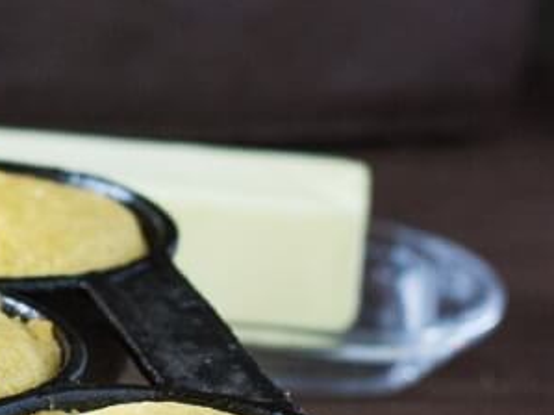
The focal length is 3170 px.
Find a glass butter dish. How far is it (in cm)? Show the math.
Pixel: (390, 319)
Endpoints: (275, 377), (491, 267)
Size in the image = sqrt((491 - 275)^2 + (377 - 267)^2) = 242 px
Actual size ≈ 5.0 cm
Depth = focal length * actual size / size in the image = 3170 * 5.0 / 242 = 65.5 cm
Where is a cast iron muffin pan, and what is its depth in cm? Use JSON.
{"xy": [82, 291], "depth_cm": 56.5}
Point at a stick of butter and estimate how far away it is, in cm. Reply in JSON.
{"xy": [212, 201], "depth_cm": 66.7}
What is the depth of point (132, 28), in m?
0.86
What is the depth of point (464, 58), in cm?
89.3
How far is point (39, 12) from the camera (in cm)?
85.5
